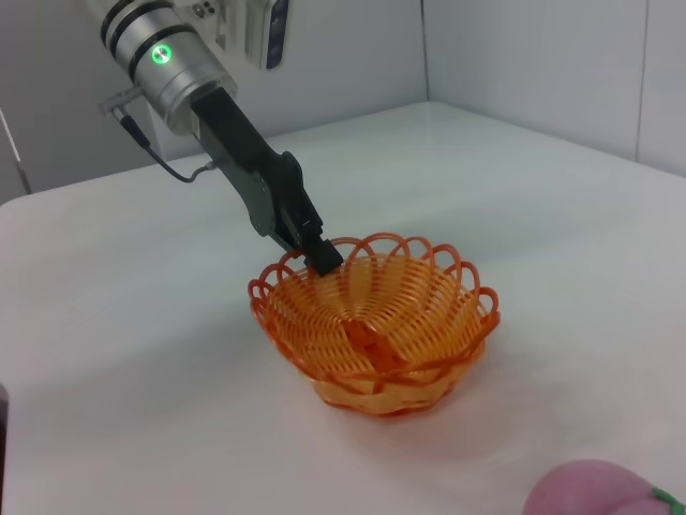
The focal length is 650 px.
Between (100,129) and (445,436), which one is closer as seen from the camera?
(445,436)

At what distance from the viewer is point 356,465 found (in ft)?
1.035

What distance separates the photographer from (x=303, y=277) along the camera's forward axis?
415 mm

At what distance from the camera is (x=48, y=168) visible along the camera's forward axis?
3.502ft

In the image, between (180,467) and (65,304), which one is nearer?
(180,467)

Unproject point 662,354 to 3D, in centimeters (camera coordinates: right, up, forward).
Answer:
(17.2, -5.3, 36.1)

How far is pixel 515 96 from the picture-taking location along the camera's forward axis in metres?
0.790

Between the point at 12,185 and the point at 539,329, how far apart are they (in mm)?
988

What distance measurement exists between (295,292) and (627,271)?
227 millimetres

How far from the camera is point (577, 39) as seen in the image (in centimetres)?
67.0

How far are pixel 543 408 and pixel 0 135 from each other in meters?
1.028

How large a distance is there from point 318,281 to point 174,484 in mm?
149

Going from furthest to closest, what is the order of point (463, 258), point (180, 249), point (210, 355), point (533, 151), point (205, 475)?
point (533, 151) → point (180, 249) → point (463, 258) → point (210, 355) → point (205, 475)

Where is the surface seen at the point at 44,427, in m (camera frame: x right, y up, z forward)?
(-0.175, -0.096, 0.375)

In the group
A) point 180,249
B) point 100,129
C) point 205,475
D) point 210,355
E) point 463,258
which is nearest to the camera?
point 205,475

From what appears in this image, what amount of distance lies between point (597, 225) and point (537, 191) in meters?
0.091

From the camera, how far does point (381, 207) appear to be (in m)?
0.612

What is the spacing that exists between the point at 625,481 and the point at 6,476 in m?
0.300

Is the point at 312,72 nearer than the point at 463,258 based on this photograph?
No

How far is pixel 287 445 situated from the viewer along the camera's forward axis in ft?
1.098

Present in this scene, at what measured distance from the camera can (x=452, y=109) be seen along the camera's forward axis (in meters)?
0.909

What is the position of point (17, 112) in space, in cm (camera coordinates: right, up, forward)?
(-51.5, 22.8, 101.6)

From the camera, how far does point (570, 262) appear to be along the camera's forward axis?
0.469m
